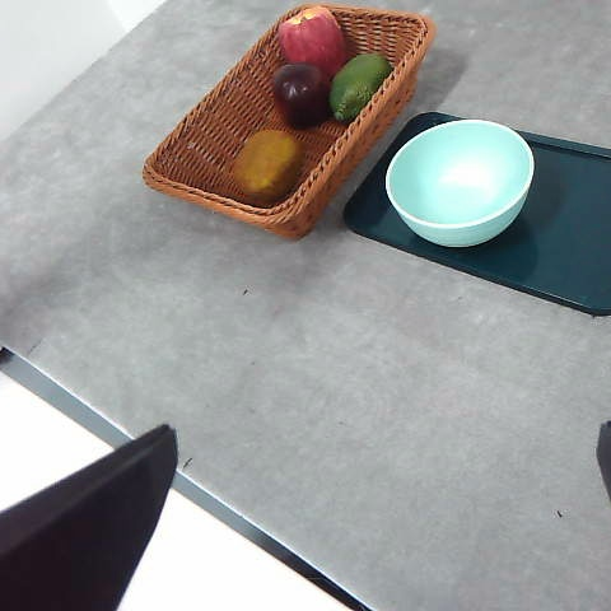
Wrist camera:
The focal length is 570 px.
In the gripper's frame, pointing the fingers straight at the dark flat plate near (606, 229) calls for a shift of 17.8 centimetres right and 4.1 centimetres down.
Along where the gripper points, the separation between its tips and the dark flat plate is 35.4 centimetres.
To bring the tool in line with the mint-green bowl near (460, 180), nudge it right.
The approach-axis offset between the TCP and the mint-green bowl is 41.5 centimetres.
